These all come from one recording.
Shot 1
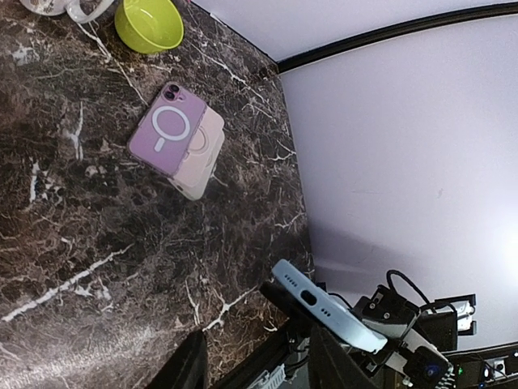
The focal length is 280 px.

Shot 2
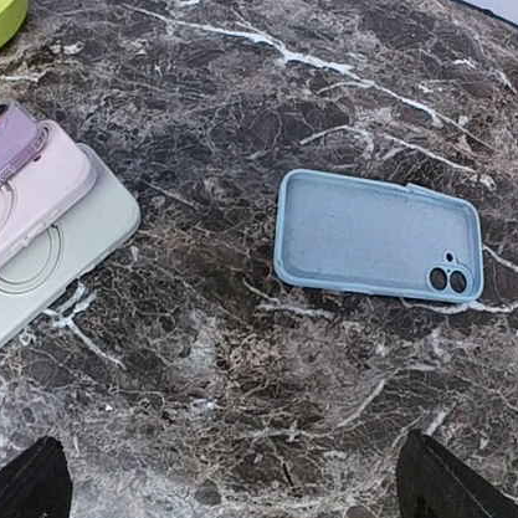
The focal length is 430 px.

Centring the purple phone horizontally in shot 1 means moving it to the right.
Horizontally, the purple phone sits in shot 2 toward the left.
